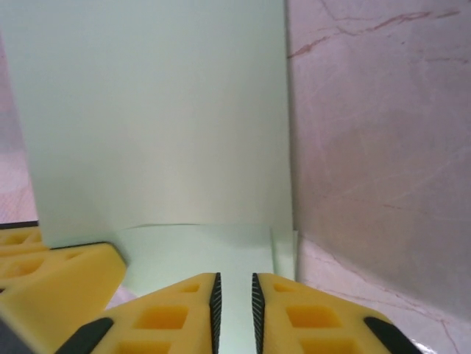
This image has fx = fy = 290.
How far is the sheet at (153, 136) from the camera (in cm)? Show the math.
Physical span ≈ 8.8 cm
Endpoints: (24, 136), (288, 136)
Span in the image = 288 - 24 = 264 px
Distance = focal length × physical span / span in the image = 290 × 8.8 / 264 = 9.7 cm
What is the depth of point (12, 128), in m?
0.239
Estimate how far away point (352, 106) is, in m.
0.080
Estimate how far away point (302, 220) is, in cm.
10.3
